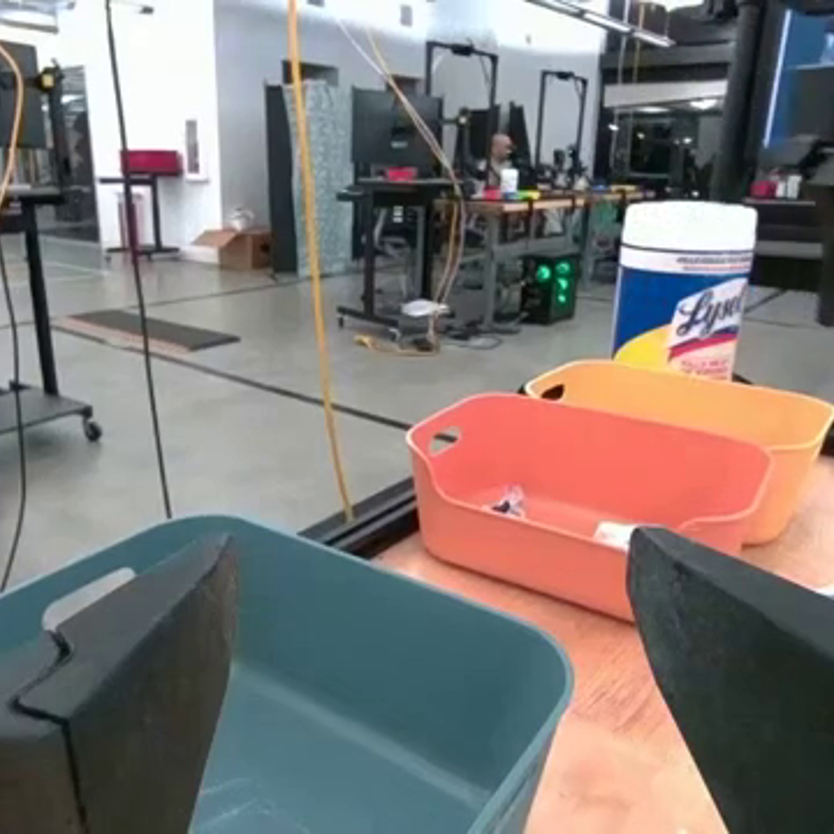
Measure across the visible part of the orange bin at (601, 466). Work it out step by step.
Real size: about 19.2 cm
Edge pixels: (414, 474), (741, 541)
Size in the image = sqrt((741 - 414)^2 + (541 - 474)^2) = 334 px
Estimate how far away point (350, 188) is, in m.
3.844
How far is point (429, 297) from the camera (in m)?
4.160
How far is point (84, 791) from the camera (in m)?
0.062
